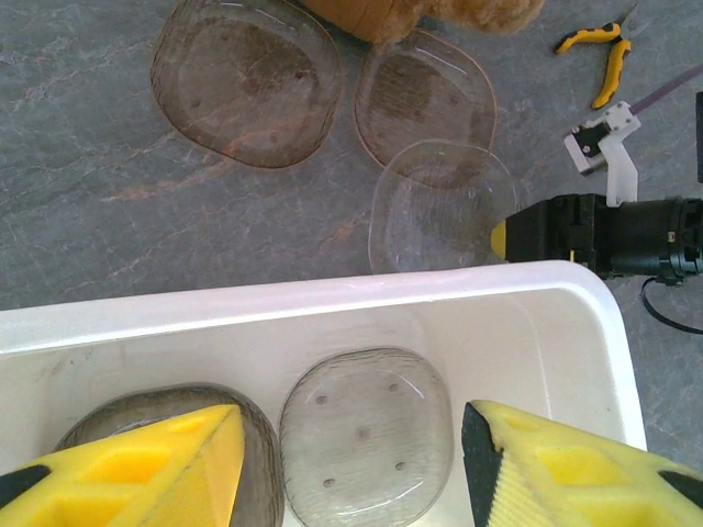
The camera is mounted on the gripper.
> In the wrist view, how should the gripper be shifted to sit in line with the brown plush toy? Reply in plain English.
Needs 22 mm to the right and 97 mm up to point at the brown plush toy.
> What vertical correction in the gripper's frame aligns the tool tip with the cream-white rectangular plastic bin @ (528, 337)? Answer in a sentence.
In the gripper frame, the vertical correction needed to align with the cream-white rectangular plastic bin @ (528, 337) is 87 mm down.
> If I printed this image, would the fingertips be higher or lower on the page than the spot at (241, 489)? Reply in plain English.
In the image, the fingertips appear higher than the spot at (241, 489).
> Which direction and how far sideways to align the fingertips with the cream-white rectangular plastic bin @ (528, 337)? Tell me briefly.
About 111 mm to the right.
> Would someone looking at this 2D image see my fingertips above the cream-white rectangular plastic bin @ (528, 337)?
No.
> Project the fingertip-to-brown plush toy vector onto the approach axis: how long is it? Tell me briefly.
About 328 mm along the axis.
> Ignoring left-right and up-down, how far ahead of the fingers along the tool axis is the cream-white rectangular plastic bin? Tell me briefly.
155 mm along the approach axis.
